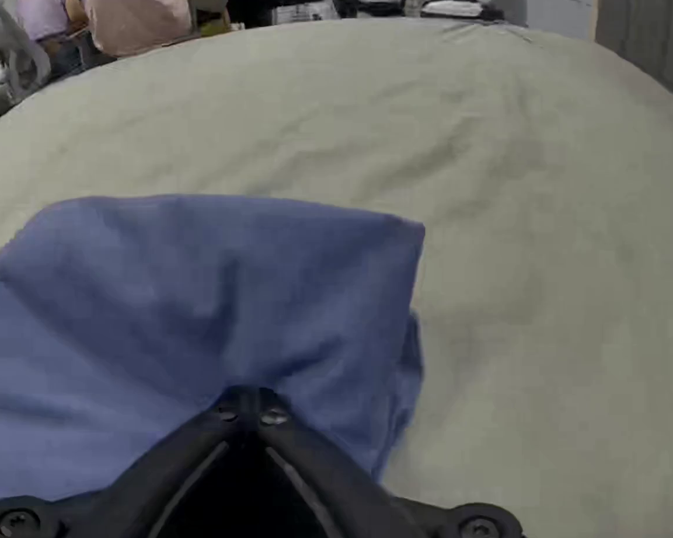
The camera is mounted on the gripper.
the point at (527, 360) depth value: 153 millimetres
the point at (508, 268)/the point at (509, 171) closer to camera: the point at (508, 268)
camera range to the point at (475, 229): 204 millimetres
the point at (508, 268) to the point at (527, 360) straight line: 57 millimetres
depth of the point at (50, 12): 766 millimetres
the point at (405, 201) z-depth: 218 millimetres
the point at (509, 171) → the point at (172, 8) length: 1332 millimetres
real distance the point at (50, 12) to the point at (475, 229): 1807 millimetres
